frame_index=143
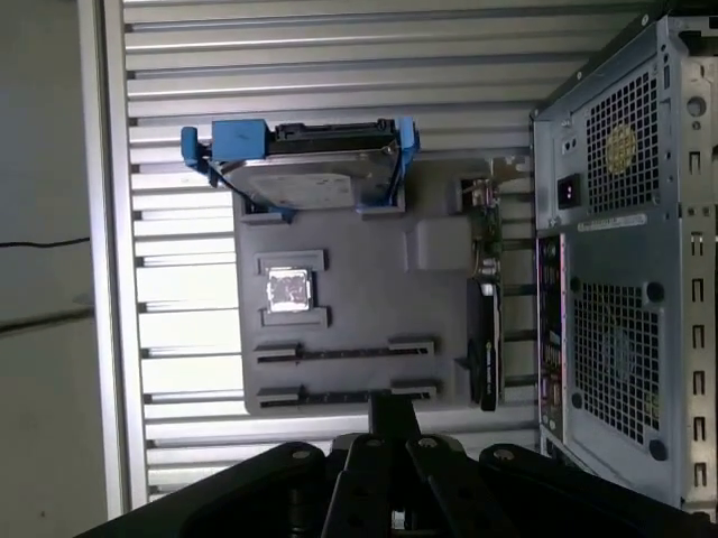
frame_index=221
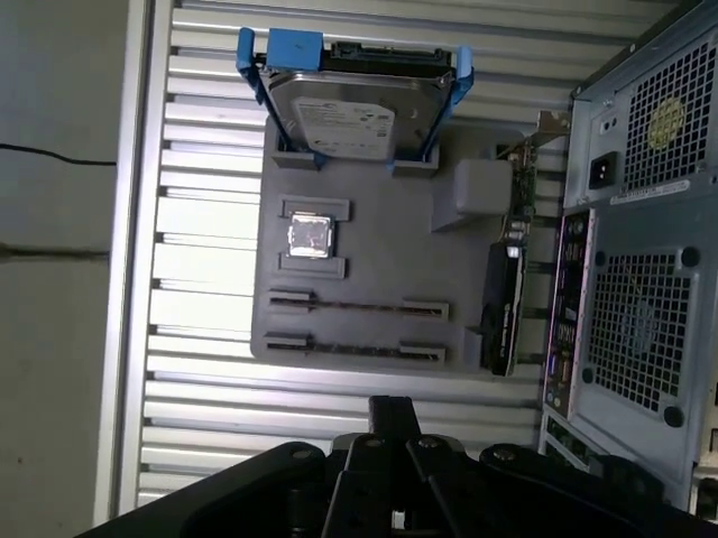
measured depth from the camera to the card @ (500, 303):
300 millimetres.
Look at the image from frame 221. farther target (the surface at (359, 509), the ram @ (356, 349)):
The ram @ (356, 349).
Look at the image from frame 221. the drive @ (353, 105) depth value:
253 millimetres.
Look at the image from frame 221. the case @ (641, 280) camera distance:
262 millimetres.
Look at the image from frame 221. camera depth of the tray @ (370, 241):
367 millimetres.
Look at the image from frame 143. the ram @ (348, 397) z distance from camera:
368 millimetres.
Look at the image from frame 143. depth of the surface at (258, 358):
352 millimetres.
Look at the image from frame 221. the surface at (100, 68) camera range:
1149 millimetres.
